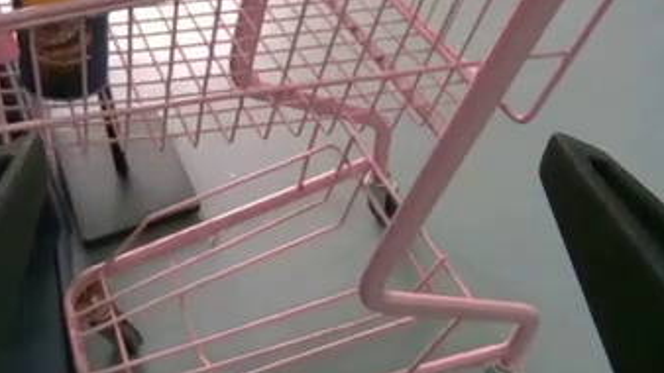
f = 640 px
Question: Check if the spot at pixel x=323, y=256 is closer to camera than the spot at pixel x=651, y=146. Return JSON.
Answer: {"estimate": true}

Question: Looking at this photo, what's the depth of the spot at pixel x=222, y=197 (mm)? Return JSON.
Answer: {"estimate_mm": 1207}

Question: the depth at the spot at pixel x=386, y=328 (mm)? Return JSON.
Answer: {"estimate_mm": 1065}

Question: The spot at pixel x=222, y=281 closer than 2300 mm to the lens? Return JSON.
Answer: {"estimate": true}

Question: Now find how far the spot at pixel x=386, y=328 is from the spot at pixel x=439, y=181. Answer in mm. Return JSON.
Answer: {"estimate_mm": 553}

